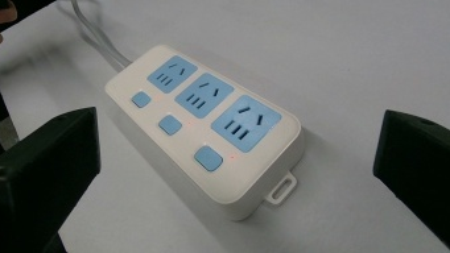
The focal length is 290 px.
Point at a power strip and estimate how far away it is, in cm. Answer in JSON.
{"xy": [207, 125], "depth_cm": 18.9}
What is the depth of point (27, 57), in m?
0.411
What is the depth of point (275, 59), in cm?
25.3
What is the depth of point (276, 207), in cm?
17.0
